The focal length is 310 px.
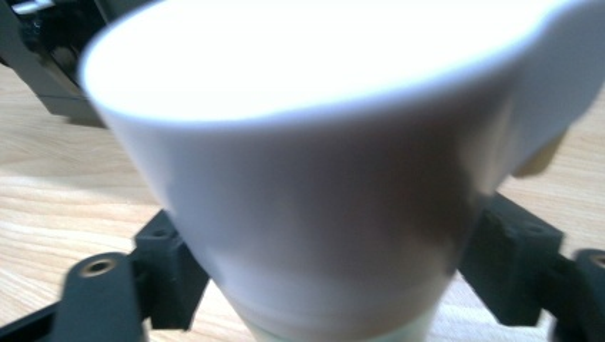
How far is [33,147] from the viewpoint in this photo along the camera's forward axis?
254 millimetres

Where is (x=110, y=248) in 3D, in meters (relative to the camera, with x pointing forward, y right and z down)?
(0.166, -0.103, 0.042)

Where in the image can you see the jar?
(321,177)

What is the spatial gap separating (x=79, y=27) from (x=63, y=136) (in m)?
0.121

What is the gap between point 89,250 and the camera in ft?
0.548

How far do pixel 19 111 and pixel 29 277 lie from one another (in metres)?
0.236

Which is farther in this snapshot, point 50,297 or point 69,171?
point 69,171

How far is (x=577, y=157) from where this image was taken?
172 mm

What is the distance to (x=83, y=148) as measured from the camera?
24.4cm

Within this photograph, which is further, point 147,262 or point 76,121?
point 76,121

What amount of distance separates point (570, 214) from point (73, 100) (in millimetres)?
343

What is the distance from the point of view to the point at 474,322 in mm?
118

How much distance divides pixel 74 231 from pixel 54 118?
0.171 meters

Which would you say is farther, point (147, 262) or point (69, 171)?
point (69, 171)

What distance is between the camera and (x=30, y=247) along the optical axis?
174 mm

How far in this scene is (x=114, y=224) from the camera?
0.179 m

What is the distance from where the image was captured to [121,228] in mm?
176

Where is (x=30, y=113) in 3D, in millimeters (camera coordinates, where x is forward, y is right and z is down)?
(303, -267, -57)
